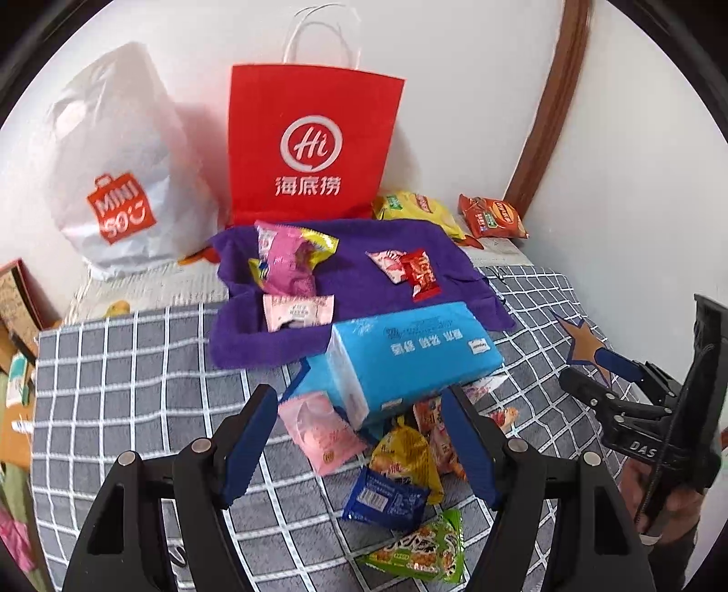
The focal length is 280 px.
- Distance between the red paper bag located at (x=314, y=145) and the purple towel located at (x=355, y=291) please
- Roughly 8.3in.
- Distance between the green packet located at (x=423, y=547) and the blue tissue pack located at (x=410, y=360) please
- Roughly 6.0in.
- Distance between point (x=481, y=474) and point (x=364, y=100) please
- Roughly 15.8in.
- Distance between point (x=225, y=109) and point (x=513, y=433) please
- Roughly 23.3in.
- Distance between point (x=338, y=508) and point (x=288, y=106) please
- Roughly 17.0in.
- Is it more than 7.2in from the camera to point (x=225, y=109)?
- Yep
- what is distance of the purple towel located at (x=355, y=291) to the camera
- Depth: 14.0in.
